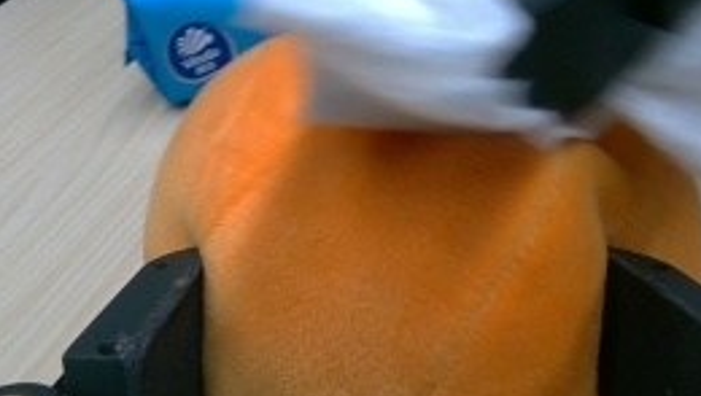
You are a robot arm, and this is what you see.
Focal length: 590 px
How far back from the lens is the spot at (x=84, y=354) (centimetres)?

6 cm.

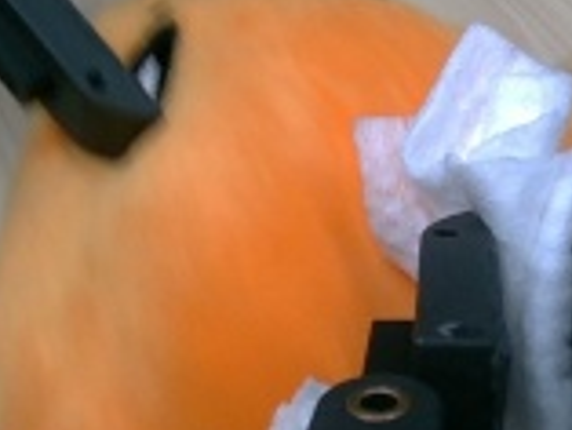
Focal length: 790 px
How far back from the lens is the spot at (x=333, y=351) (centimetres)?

10 cm.

